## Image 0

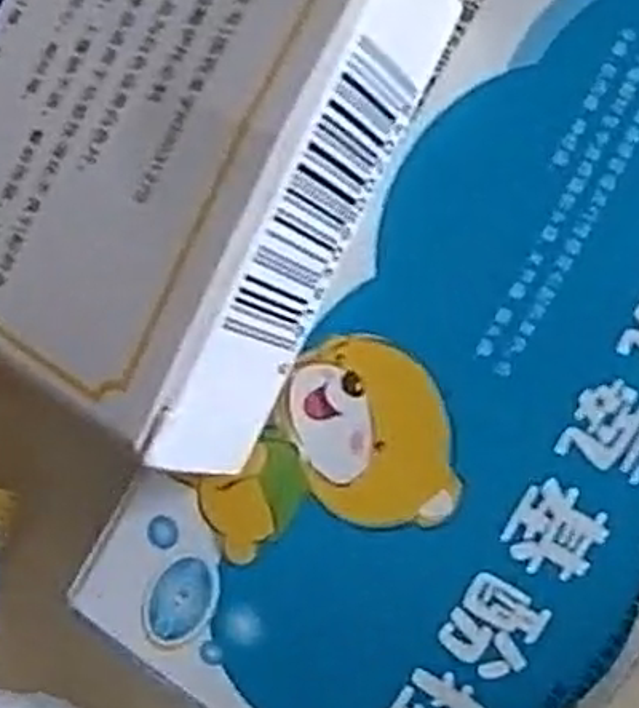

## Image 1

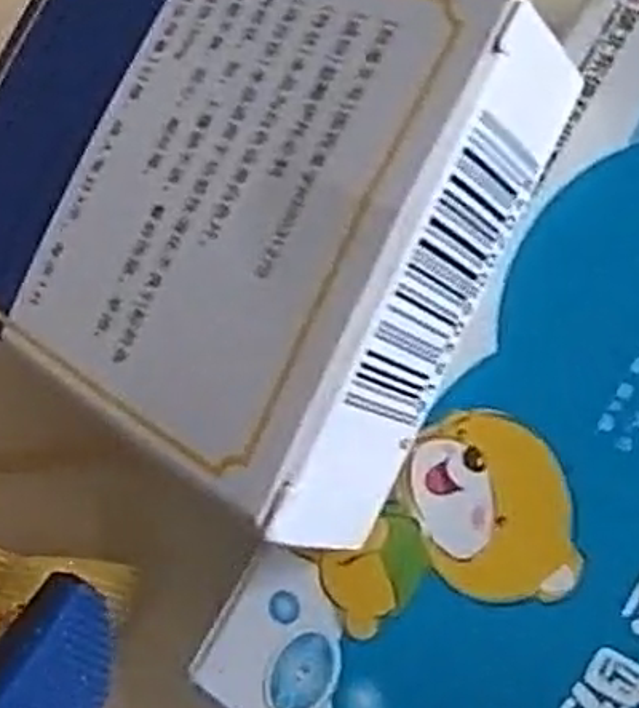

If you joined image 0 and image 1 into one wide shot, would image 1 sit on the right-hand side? No.
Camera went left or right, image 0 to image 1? Left.
